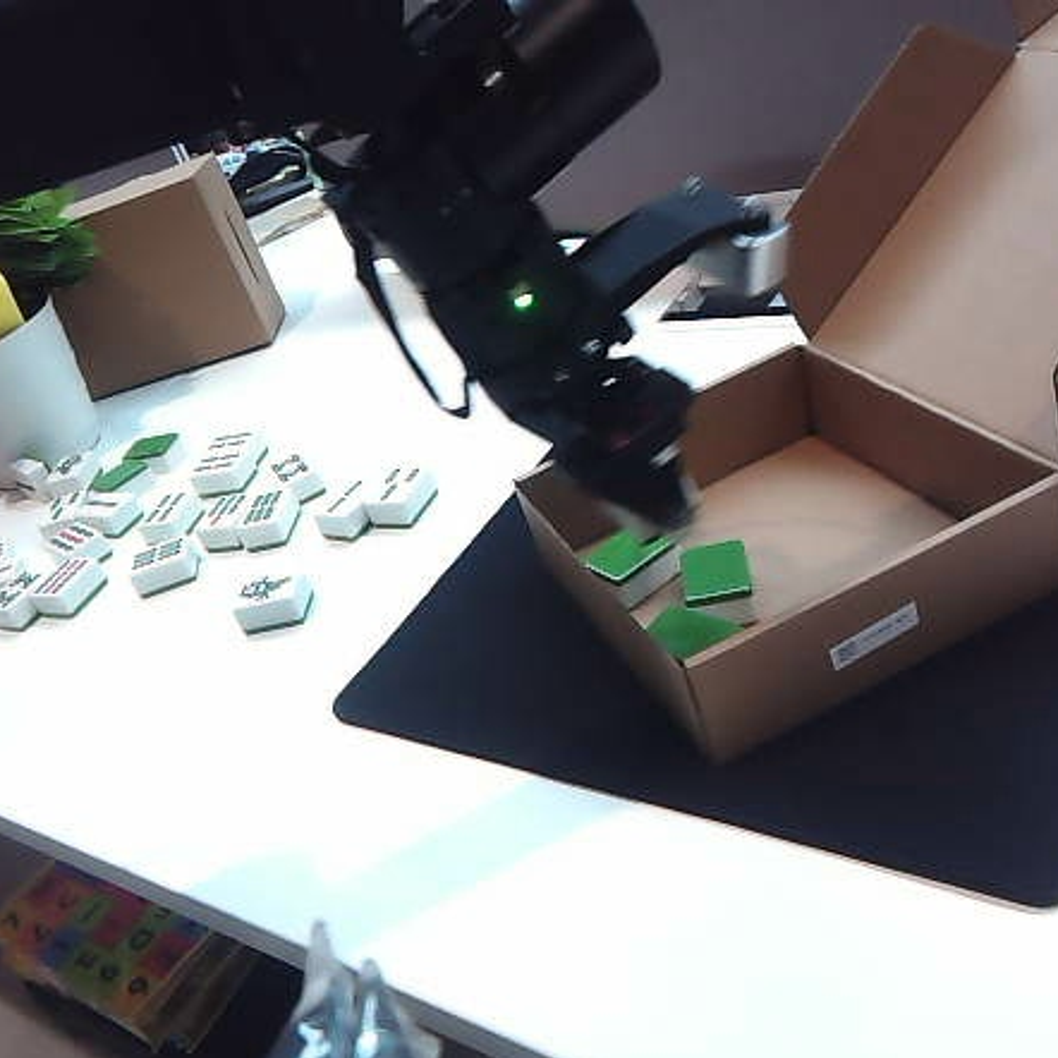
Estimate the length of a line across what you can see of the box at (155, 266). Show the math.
Actual size ≈ 18.1 cm
Edge pixels: (125, 185), (192, 365)
Size in the image = √((192 − 125)² + (365 − 185)²) = 192 px
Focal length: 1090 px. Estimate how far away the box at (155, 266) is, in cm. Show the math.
Depth = focal length × actual size / size in the image = 1090 × 18.1 / 192 = 102.8 cm
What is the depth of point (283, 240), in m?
1.42
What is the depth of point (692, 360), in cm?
79.2
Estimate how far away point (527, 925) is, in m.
0.45
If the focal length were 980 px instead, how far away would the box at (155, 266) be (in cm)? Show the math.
Depth = focal length × actual size / size in the image = 980 × 18.1 / 192 = 92.4 cm
